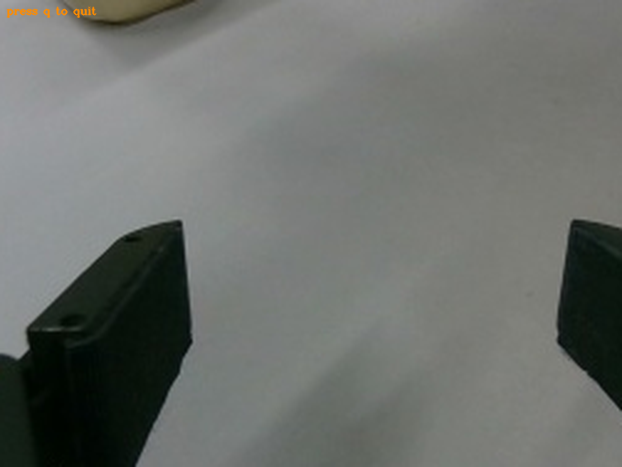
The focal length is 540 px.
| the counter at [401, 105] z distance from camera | 213 millimeters |
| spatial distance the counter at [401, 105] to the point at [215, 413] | 136 millimeters |
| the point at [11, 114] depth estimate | 223 millimeters |
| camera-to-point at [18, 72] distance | 241 millimeters |
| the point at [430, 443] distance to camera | 132 millimeters |
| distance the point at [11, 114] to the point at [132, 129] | 54 millimeters |
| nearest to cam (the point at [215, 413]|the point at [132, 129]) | The point at [215, 413] |
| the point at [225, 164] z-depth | 198 millimeters |
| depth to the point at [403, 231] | 173 millimeters |
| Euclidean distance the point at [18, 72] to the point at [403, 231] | 189 millimeters |
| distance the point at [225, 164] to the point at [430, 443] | 118 millimeters |
